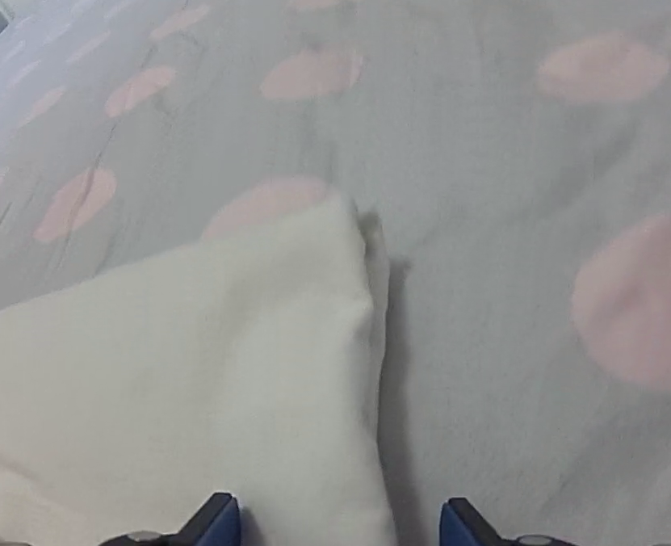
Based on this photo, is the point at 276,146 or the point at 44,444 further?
the point at 276,146

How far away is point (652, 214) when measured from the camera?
202 millimetres

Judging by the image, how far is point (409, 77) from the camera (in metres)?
0.328

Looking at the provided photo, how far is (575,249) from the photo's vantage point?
0.672 ft

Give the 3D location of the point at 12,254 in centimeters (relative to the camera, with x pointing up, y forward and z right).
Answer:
(2.0, 37.4, -22.0)

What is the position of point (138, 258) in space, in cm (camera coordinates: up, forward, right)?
(1.0, 30.4, -10.2)

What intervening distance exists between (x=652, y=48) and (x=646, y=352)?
0.193 m

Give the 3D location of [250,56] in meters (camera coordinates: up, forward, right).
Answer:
(0.165, 0.435, -0.063)

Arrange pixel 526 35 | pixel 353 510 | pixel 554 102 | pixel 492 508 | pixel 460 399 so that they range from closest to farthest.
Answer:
pixel 353 510, pixel 492 508, pixel 460 399, pixel 554 102, pixel 526 35

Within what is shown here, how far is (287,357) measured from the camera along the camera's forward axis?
0.161 metres

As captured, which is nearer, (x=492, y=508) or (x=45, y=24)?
(x=492, y=508)

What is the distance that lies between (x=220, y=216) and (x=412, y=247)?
10.9cm

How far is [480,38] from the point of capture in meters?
0.334

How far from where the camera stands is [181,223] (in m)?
0.309

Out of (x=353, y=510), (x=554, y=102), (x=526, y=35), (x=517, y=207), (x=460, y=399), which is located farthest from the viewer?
(x=526, y=35)

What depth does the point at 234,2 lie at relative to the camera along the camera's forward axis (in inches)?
22.05

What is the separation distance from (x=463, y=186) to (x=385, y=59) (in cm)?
14.3

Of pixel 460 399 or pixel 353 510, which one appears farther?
pixel 460 399

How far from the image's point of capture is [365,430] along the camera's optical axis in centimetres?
14.5

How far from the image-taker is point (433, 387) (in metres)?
0.189

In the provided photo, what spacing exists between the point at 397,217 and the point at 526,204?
2.10 inches

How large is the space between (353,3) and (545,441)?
0.381 meters

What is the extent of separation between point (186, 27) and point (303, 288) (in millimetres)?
480
